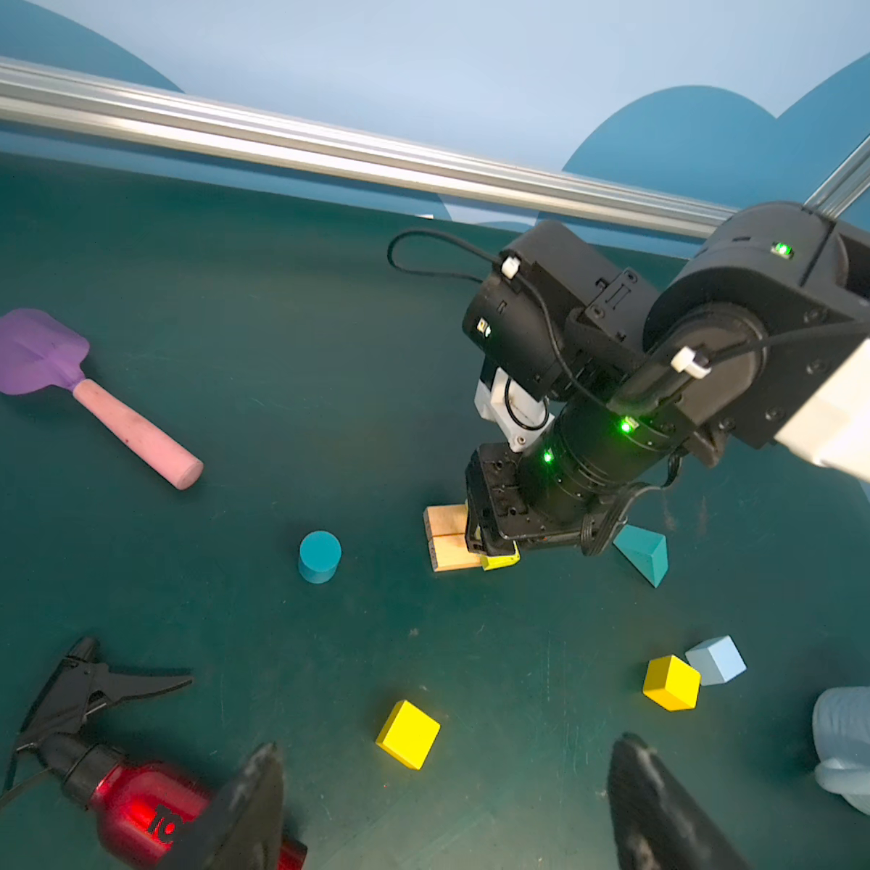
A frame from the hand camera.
If a level laser beam moves upward across the image from its bottom, which of the pale-blue cube seen at (715, 661) or the purple spatula seen at (19, 353) does it cross first?

the pale-blue cube

Interpolating halfway from the pale-blue cube seen at (715, 661) toward the purple spatula seen at (19, 353), is the new point to the left or right of where you started?

left

If the pale-blue cube seen at (715, 661) and the purple spatula seen at (19, 353) swapped places, which way would the purple spatula seen at (19, 353) have to move across the image, left or right?

right

